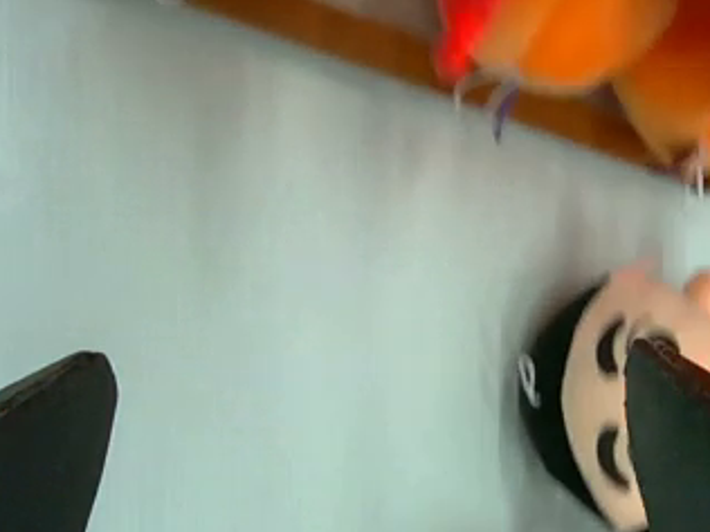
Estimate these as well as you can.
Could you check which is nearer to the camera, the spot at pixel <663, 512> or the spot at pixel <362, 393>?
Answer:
spot at pixel <663, 512>
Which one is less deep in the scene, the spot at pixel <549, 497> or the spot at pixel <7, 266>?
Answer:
spot at pixel <7, 266>
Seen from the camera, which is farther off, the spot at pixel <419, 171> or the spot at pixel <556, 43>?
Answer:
spot at pixel <419, 171>
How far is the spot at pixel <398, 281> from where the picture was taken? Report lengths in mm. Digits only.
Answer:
429
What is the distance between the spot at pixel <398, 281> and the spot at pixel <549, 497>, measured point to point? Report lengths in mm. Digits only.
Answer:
161
